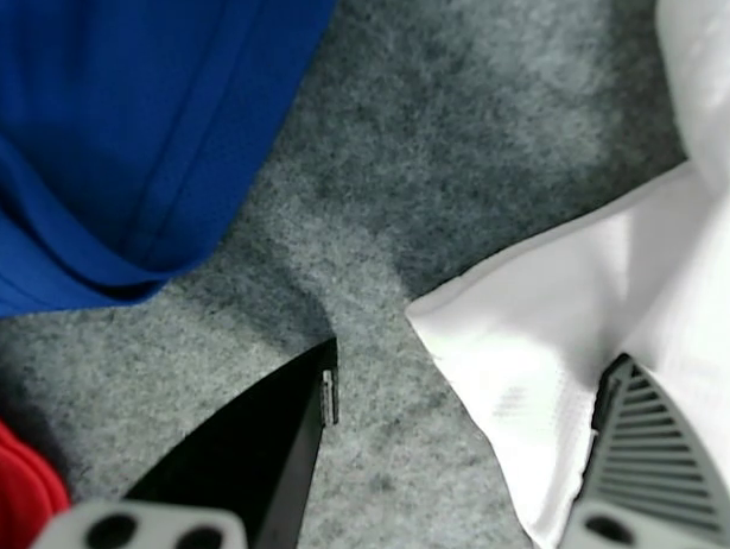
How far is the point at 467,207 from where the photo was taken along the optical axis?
0.105 m

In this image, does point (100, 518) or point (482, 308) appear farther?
point (482, 308)

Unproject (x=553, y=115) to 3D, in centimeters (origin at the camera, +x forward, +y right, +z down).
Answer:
(9.8, 3.4, -2.9)

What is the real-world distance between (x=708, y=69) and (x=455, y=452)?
0.093 m

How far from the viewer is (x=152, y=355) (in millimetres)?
119

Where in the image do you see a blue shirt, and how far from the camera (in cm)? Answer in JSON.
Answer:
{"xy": [118, 122], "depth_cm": 9.6}

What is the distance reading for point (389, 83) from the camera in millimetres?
96

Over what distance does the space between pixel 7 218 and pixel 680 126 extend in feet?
0.404

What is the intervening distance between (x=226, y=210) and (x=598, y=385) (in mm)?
87

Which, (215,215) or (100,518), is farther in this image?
(215,215)

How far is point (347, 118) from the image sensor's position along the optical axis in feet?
0.325

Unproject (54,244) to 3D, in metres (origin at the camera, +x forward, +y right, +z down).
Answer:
(0.097, -0.056, -0.005)

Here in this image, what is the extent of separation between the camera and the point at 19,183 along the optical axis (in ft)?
0.317

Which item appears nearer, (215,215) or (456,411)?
(215,215)

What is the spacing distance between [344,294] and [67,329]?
61 millimetres

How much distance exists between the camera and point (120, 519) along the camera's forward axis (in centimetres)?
7.4

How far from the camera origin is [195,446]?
0.092 meters

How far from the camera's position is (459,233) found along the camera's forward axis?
10.7cm
